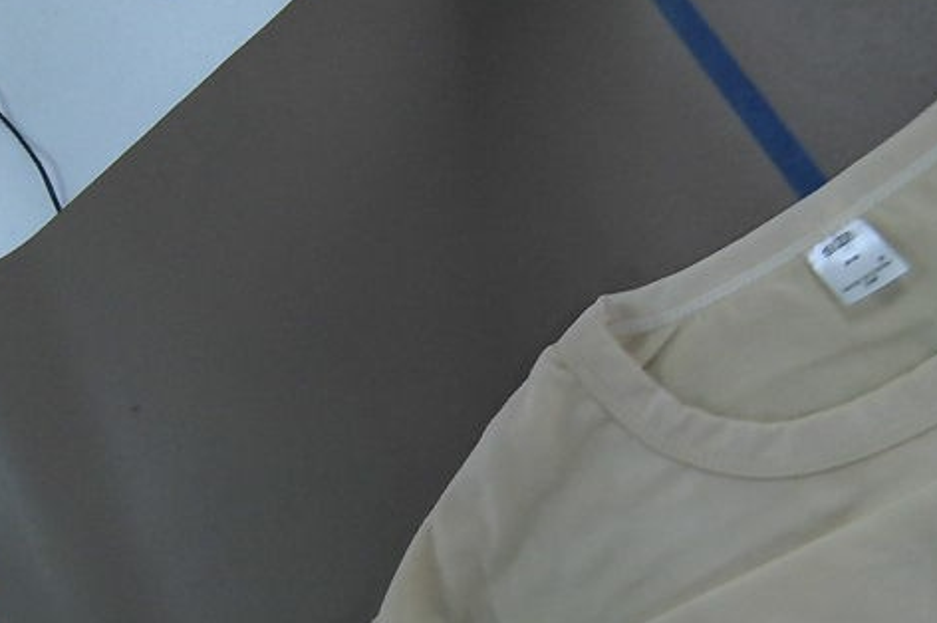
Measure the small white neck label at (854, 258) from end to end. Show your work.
True span: about 2.3 cm
Edge pixels: (837, 232), (876, 290)
Apparent span = sqrt((876 - 837)^2 + (290 - 232)^2) = 70 px
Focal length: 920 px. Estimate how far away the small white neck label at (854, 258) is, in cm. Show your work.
Depth = focal length * true span / apparent span = 920 * 2.3 / 70 = 30.2 cm
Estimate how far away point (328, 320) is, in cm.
37.7
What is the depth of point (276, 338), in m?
0.386
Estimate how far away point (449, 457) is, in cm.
34.6
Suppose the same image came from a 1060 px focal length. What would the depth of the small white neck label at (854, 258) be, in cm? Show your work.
Depth = focal length * true span / apparent span = 1060 * 2.3 / 70 = 34.8 cm
